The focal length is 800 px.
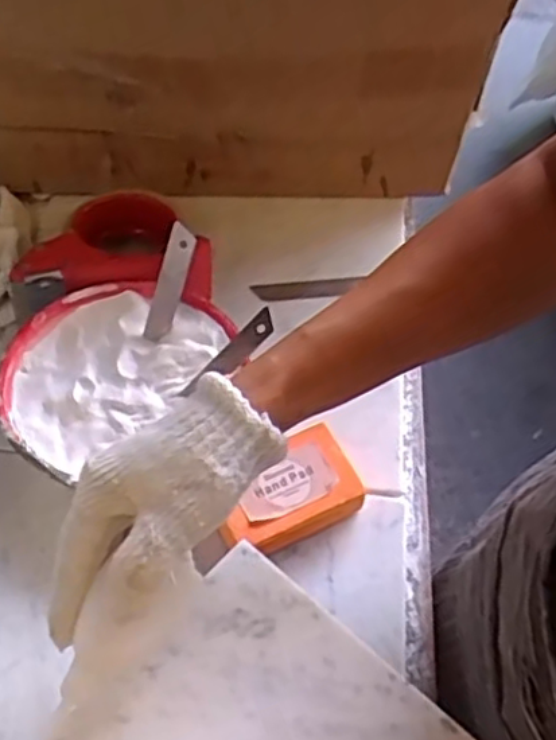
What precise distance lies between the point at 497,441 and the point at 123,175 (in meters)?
0.996

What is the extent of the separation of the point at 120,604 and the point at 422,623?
0.234 meters

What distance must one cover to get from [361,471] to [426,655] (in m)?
0.125

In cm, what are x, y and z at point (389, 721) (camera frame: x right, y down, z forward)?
(5.6, 17.9, 40.4)

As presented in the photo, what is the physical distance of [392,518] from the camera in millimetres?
541

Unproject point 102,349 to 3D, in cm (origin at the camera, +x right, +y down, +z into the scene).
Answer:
(-12.0, -1.4, 53.9)

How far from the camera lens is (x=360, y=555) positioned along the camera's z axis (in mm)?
521

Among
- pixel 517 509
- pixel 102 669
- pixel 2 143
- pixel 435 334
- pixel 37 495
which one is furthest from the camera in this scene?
pixel 2 143

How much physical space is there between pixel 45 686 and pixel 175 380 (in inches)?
8.29

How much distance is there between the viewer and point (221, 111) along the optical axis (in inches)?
24.44

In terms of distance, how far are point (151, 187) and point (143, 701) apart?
0.439 m

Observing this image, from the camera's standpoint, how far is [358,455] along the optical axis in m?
0.558

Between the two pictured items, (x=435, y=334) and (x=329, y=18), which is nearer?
(x=435, y=334)

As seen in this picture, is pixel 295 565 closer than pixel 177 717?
No

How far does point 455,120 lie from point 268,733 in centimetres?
47.2

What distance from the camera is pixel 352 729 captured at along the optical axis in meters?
0.396

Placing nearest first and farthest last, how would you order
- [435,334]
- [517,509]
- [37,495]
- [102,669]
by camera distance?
[102,669], [435,334], [517,509], [37,495]

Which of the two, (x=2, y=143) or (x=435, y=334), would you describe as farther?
(x=2, y=143)

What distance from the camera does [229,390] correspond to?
0.372m

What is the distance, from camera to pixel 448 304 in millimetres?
405

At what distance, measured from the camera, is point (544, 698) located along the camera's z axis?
1.266 feet

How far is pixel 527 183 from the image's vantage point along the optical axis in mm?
407

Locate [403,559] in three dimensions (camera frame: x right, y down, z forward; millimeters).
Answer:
(81, 125, 529)
